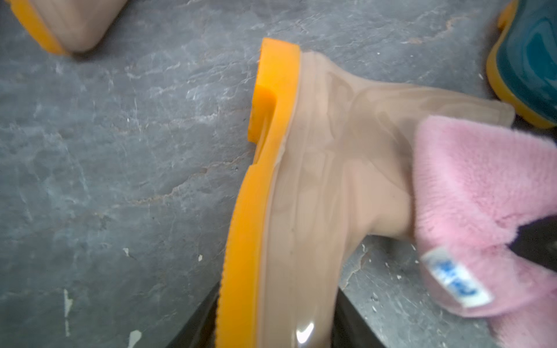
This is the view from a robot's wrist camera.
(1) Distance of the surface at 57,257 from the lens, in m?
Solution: The z-distance from the camera to the surface at 57,257 is 0.130m.
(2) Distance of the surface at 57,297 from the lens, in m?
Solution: The z-distance from the camera to the surface at 57,297 is 0.123m.
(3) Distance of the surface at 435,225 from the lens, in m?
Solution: The z-distance from the camera to the surface at 435,225 is 0.110m.
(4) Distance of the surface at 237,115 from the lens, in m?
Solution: The z-distance from the camera to the surface at 237,115 is 0.183m.
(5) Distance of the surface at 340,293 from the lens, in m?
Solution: The z-distance from the camera to the surface at 340,293 is 0.081m.
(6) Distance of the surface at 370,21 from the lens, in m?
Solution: The z-distance from the camera to the surface at 370,21 is 0.258m.
